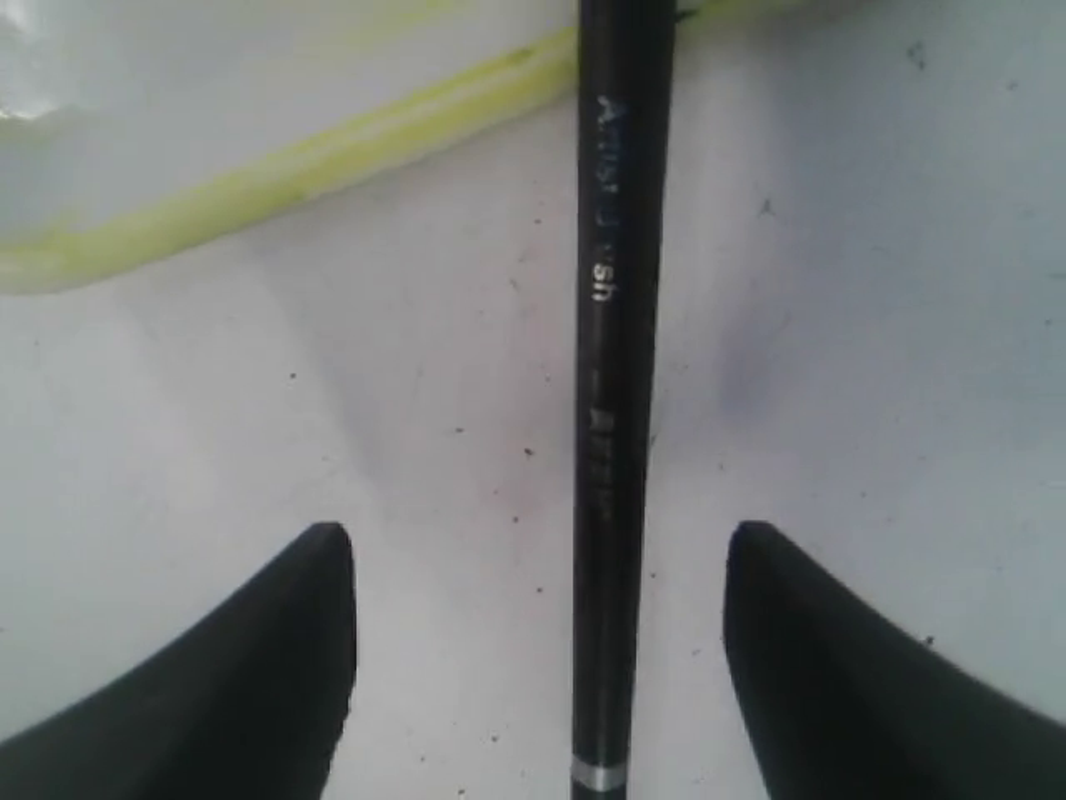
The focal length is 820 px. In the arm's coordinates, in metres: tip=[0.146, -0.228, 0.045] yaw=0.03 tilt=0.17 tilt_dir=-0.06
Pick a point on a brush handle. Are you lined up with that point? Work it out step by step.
Brush handle: pixel (627, 34)
Going straight down, the gripper lands at: (521, 507)
Error right in the picture ≈ 0.009 m
Error up in the picture ≈ 0.074 m
Picture right, in the arm's axes = (cos(yaw), sin(yaw)) = (cos(0.03), sin(0.03)) = (1.000, 0.030)
Picture up, in the arm's axes = (-sin(yaw), cos(yaw)) = (-0.030, 1.000)
Move = error right × picture right + error up × picture up = 0.009 × (1.000, 0.030) + 0.074 × (-0.030, 1.000) = (0.007, 0.074) m
Goal = tip + move = (0.146, -0.228) + (0.007, 0.074) = (0.153, -0.154) m
Length of the move = √(0.007² + 0.074²) = 0.074 m
Lined up (within 0.02 m)? 0.074 ≥ 0.02, so no
